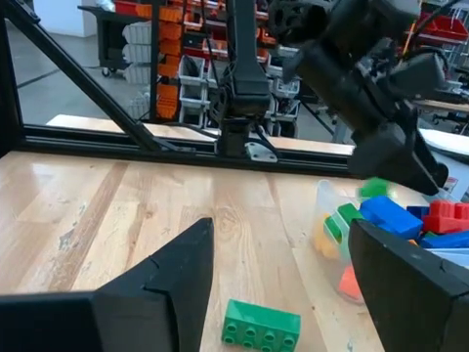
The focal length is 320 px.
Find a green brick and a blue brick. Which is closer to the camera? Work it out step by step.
Green brick: at (260, 328), depth ≈ 26.1 cm
Blue brick: at (382, 211), depth ≈ 33.5 cm
Comparison: 26.1 < 33.5
Closer: green brick
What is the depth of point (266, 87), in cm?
51.7
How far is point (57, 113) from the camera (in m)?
2.545
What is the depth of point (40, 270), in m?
0.307
